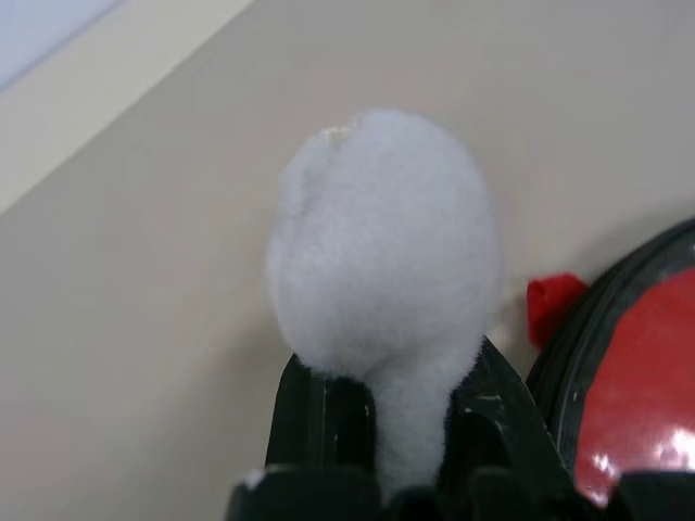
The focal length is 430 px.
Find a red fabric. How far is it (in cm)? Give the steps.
Position in the image: (551, 295)
Opposite edges: (528, 327), (566, 274)
Apparent span = sqrt((566 - 528)^2 + (327 - 274)^2) = 65 px
Real span: about 2.3 cm
Depth = focal length * real span / apparent span = 430 * 2.3 / 65 = 15.2 cm
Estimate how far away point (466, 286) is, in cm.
6.3
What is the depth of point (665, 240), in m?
0.136
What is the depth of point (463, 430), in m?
0.063
